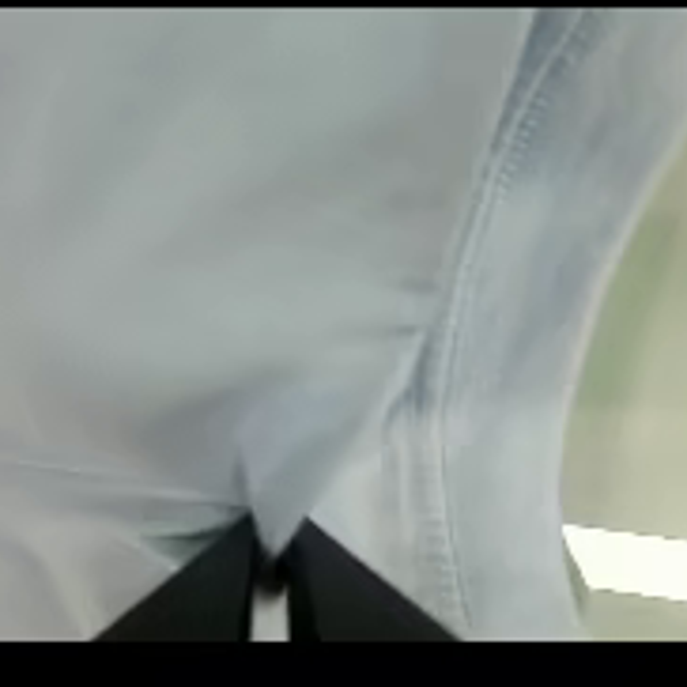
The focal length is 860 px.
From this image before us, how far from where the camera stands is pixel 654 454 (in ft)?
0.599

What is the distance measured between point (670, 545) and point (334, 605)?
8.7 cm

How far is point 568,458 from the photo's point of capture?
0.609 feet

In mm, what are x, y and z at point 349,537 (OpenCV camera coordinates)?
(1, 45, 201)

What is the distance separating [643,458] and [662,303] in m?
0.035

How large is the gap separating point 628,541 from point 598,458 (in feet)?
0.077

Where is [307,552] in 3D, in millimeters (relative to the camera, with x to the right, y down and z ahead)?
(-7, 41, 169)

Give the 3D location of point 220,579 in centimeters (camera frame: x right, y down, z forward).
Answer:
(-2.2, 4.2, 15.3)

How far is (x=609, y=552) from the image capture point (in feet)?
0.643

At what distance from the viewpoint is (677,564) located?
19.6 cm

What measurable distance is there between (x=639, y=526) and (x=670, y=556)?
0.011 meters

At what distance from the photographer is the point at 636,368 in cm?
17.4

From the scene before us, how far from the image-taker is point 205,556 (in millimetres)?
163

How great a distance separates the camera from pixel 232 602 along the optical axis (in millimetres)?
144

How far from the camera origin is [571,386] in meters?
0.179

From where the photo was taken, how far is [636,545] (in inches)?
7.66

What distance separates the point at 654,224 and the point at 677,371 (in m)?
0.031
